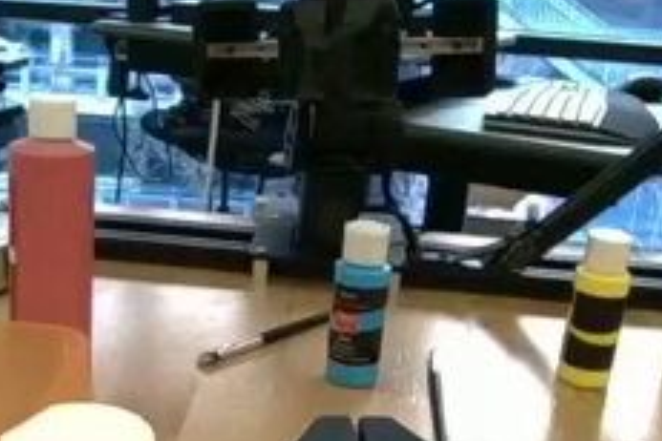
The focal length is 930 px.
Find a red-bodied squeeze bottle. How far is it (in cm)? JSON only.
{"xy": [47, 158], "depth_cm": 49.7}
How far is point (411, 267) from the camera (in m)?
0.761
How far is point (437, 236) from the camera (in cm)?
82.6
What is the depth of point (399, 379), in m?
0.587
